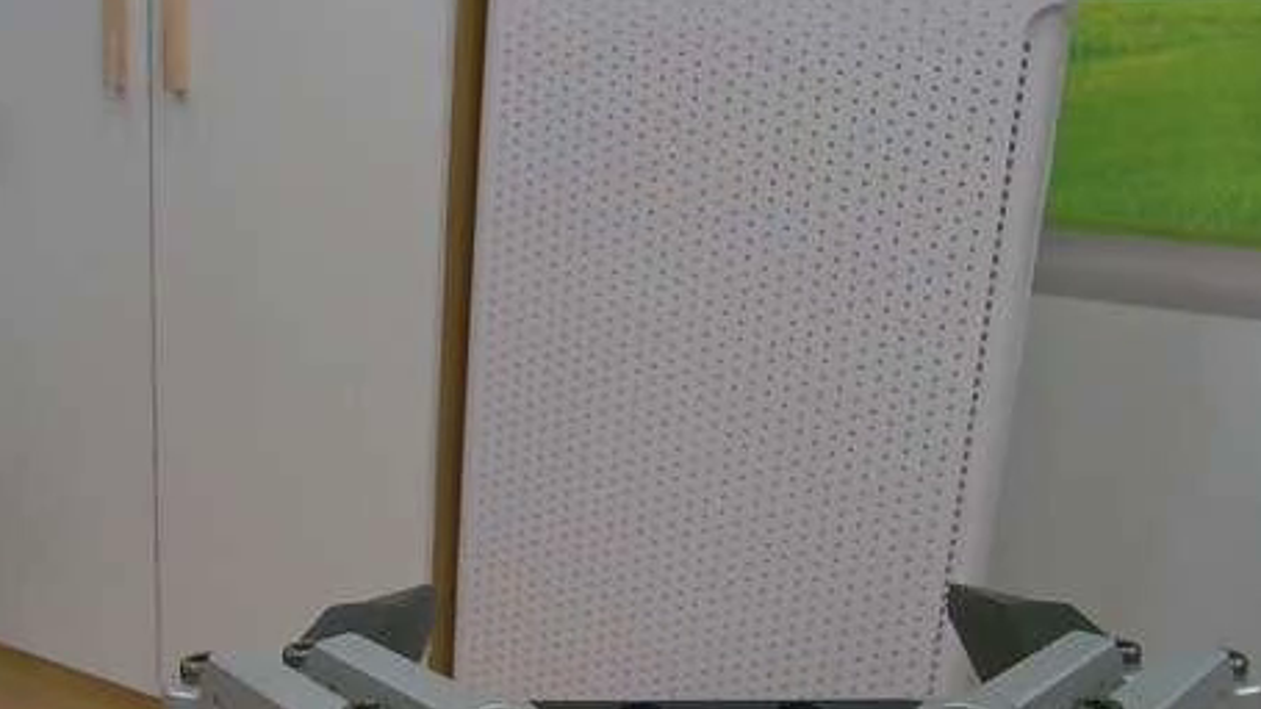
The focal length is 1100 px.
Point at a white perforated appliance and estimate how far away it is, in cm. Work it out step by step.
Position in the image: (766, 145)
Edge pixels: (475, 293), (1023, 317)
Apparent size = √((1023 - 475)² + (317 - 293)²) = 549 px
True size ≈ 54.9 cm
Depth = focal length · true size / apparent size = 1100 · 54.9 / 549 = 110.0 cm
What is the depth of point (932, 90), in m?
0.951
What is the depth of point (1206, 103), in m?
1.295
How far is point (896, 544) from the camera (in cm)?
103.2
